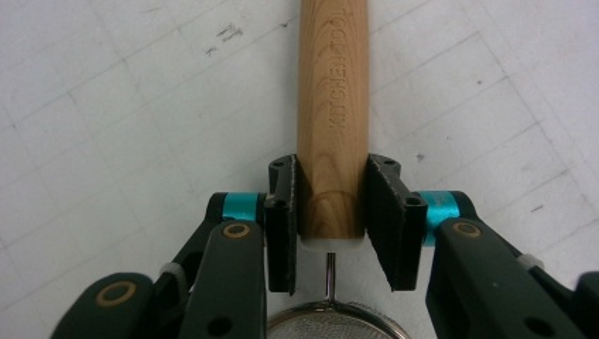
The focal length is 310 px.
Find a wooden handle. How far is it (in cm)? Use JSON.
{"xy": [334, 20], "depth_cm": 9.8}
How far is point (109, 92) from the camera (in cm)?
11.5
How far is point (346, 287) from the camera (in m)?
0.108
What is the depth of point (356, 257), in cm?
10.8
